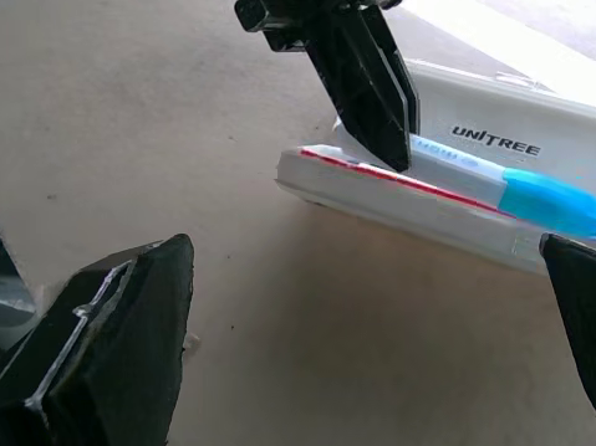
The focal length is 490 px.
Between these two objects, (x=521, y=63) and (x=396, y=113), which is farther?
(x=521, y=63)

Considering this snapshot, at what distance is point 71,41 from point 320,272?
0.925 ft

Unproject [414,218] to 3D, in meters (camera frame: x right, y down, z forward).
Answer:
(0.053, -0.002, 0.220)

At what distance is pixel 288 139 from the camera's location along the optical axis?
0.31 metres

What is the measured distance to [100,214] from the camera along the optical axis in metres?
0.28

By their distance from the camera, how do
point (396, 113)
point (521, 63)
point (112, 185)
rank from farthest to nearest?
point (521, 63)
point (112, 185)
point (396, 113)

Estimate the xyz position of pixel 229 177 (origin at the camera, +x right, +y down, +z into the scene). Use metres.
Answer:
(-0.041, -0.027, 0.292)

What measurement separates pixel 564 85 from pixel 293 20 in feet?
0.77

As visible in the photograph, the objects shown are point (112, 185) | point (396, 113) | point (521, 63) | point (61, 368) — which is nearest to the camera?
point (61, 368)

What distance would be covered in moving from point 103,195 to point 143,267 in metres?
0.23

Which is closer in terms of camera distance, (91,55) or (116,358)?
(116,358)

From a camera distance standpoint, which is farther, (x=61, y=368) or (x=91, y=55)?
(x=91, y=55)

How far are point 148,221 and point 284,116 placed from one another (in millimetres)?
113

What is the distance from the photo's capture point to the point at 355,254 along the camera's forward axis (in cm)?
25.4

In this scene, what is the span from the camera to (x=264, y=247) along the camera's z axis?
260 mm

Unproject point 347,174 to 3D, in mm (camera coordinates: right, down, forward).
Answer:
(23, -22, 226)

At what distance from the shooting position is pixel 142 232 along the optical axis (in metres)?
0.27

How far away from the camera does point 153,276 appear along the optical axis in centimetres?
7.8

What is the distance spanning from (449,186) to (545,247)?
0.411 ft

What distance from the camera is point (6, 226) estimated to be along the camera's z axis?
0.903ft

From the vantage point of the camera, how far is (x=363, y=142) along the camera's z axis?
0.720 feet

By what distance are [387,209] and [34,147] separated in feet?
0.76

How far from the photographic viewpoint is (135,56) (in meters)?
0.36
